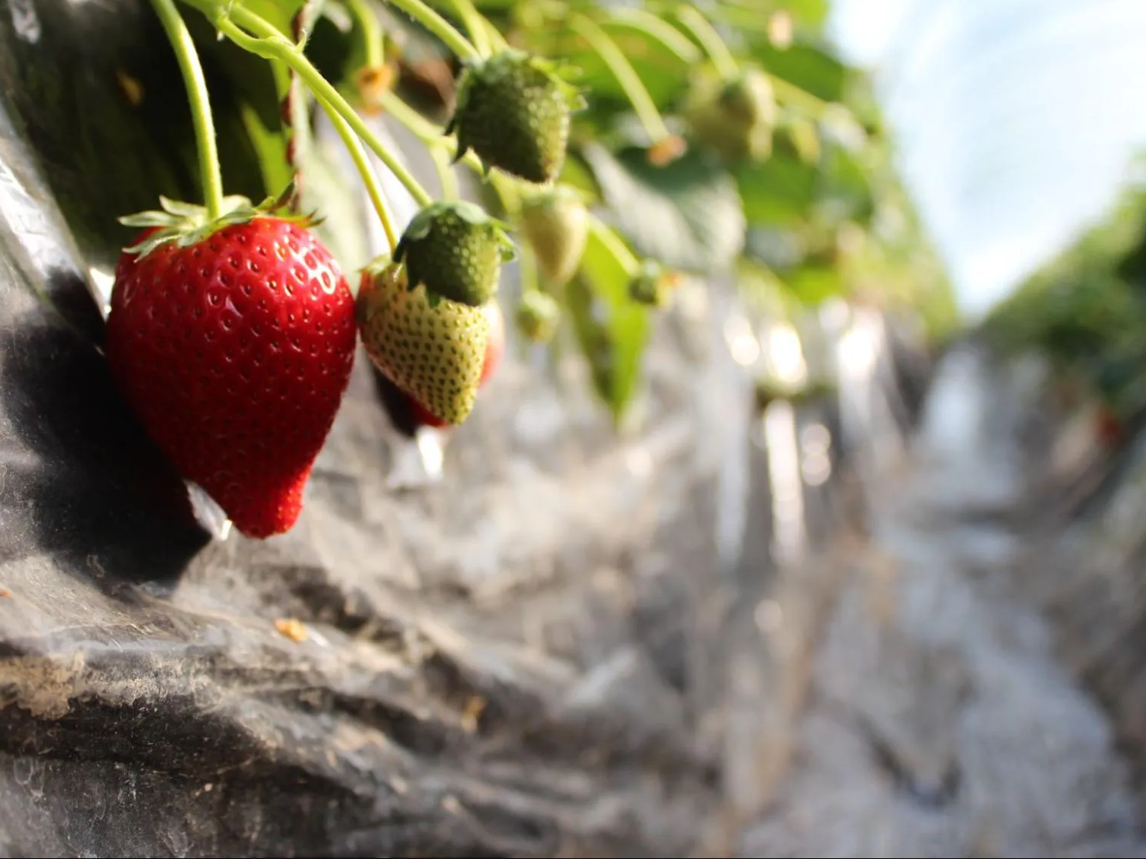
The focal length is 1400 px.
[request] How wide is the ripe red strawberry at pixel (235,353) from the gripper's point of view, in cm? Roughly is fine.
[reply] 3 cm
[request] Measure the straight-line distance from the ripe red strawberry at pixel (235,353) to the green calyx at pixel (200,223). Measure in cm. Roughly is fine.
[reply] 2 cm
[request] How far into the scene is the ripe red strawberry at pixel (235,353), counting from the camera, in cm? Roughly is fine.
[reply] 19 cm
